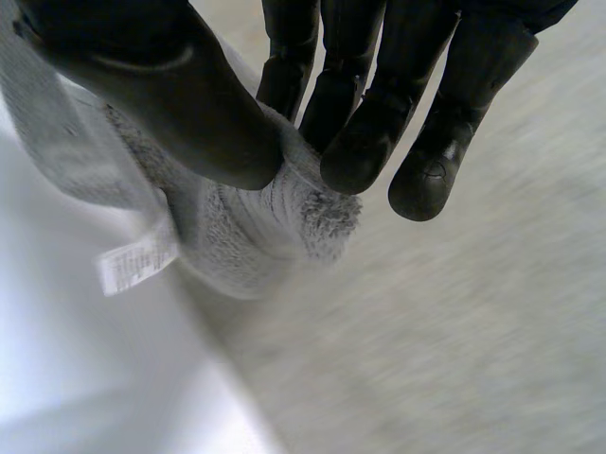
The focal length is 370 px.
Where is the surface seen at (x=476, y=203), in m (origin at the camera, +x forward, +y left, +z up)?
(0.537, -0.256, 0.029)

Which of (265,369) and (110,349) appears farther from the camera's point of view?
(265,369)

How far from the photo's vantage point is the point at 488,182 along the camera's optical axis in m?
0.539

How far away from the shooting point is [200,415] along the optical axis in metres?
0.474

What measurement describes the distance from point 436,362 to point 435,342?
1.05 inches

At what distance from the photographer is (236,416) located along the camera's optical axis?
0.537 m

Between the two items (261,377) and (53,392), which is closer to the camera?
(53,392)

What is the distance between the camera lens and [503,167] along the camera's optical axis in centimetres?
53.7

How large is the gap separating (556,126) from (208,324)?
0.608m

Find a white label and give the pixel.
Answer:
(137, 260)

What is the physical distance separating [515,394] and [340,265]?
286mm

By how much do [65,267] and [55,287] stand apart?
0.137 ft

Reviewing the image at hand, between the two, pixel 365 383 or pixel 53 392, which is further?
pixel 365 383

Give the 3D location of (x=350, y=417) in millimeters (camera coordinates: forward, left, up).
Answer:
(532, -73, -278)

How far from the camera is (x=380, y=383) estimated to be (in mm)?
529

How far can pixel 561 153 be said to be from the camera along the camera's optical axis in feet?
1.699

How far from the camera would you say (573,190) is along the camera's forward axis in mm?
505

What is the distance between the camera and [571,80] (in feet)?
1.746
